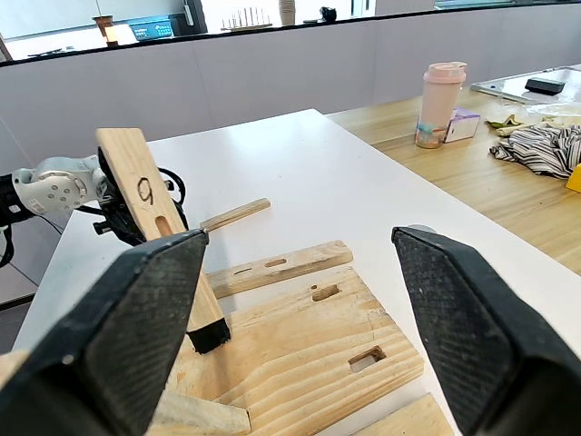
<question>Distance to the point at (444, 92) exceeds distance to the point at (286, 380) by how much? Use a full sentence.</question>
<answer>The point at (444, 92) sits deeper in the scene than the point at (286, 380), by 37.4 cm.</answer>
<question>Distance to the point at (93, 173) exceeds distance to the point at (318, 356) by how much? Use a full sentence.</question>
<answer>The point at (93, 173) sits deeper in the scene than the point at (318, 356), by 6.6 cm.</answer>
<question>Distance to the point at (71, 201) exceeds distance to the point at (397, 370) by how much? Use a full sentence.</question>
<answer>The point at (71, 201) sits deeper in the scene than the point at (397, 370), by 8.5 cm.</answer>
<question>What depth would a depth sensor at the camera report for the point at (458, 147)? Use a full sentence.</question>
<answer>The point at (458, 147) appears at a camera distance of 71.0 cm.</answer>
